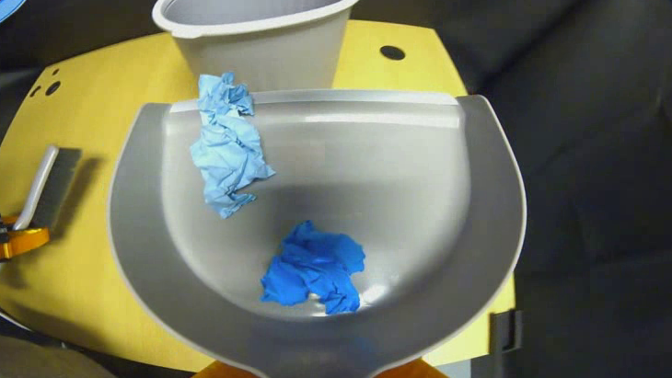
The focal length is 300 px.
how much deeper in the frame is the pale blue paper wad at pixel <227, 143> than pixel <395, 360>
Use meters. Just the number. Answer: 0.067
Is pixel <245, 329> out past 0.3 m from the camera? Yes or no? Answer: no
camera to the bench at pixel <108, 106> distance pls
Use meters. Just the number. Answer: 0.282
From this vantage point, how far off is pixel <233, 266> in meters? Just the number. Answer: 0.147
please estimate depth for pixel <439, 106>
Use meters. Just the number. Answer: 0.174
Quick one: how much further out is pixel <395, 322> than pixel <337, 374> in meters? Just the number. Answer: 0.030
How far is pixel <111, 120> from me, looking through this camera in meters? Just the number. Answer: 0.274
